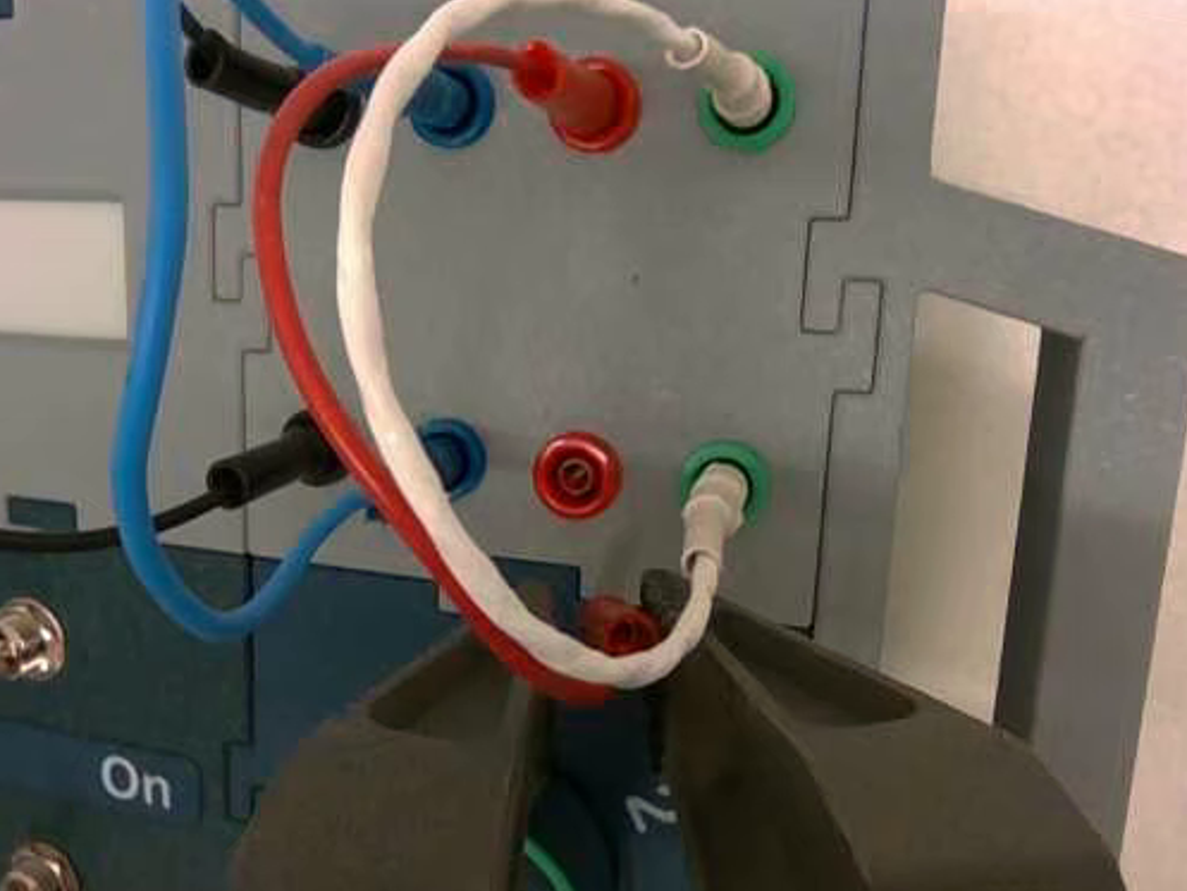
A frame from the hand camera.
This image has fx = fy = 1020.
Viewed upside down, would the grey panel located at [490, 316] look lower in the photo than the empty red socket located at [579, 471]?
yes
If this photo were rotated 180 degrees, which would then sit nearer the bottom edge, the green-ringed socket located at [753, 474] or the grey panel located at [490, 316]?
the grey panel
From the camera's perspective, is 'to the right of the grey panel located at [490, 316]' a wrong description of where the green-ringed socket located at [753, 474] is?
no
With the camera turned upside down around its lens axis, which side of the green-ringed socket located at [753, 474] would the grey panel located at [490, 316] be on, left or right?
right
